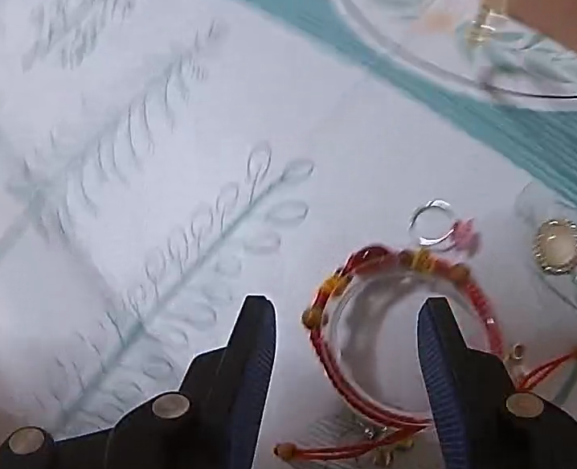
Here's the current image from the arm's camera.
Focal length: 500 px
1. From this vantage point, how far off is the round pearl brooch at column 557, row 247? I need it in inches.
About 7.9 in.
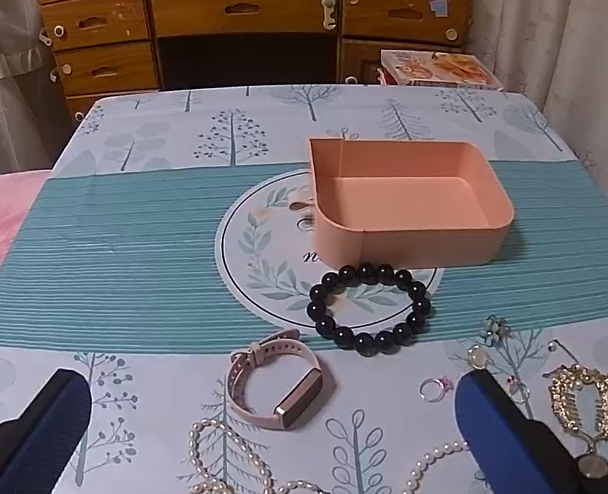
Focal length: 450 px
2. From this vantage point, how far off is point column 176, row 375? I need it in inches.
About 12.7 in.
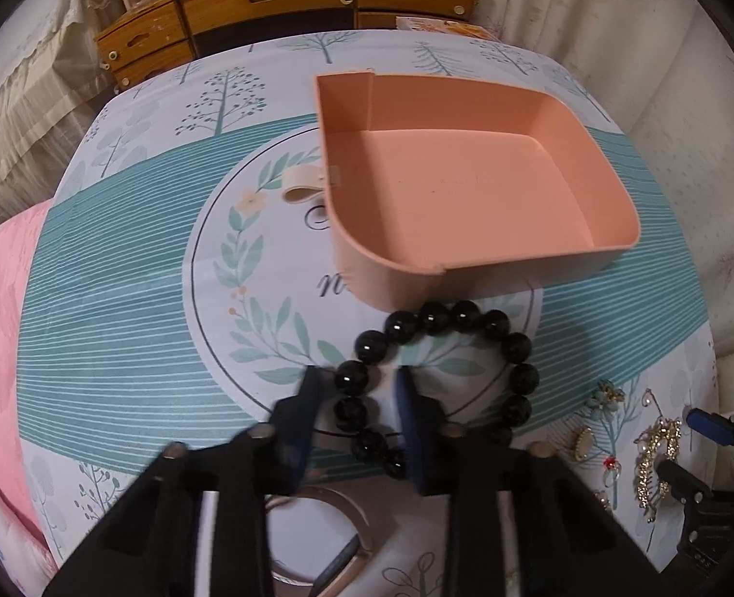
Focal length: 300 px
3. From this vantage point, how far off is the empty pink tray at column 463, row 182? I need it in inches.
About 7.0 in.
